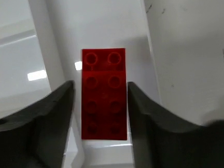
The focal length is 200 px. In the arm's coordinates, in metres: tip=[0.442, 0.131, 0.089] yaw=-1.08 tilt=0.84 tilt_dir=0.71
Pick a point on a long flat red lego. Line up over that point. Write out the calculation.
Long flat red lego: pixel (103, 72)
Spot straight below the gripper: (99, 86)
Offset right in the picture ≈ 0.006 m
Offset up in the picture ≈ 0.011 m
Picture right, in the arm's axes = (cos(yaw), sin(yaw)) = (cos(-1.08), sin(-1.08)) = (0.471, -0.882)
Picture up, in the arm's axes = (-sin(yaw), cos(yaw)) = (0.882, 0.471)
Move = offset right × picture right + offset up × picture up = 0.006 × (0.471, -0.882) + 0.011 × (0.882, 0.471) = (0.013, 0.000) m
New position = tip + move = (0.442, 0.131) + (0.013, 0.000) = (0.455, 0.131) m
Distance to move = √(0.013² + 0.000²) = 0.013 m
Lined up to begin with (within 0.02 m)? 0.013 < 0.02, so yes
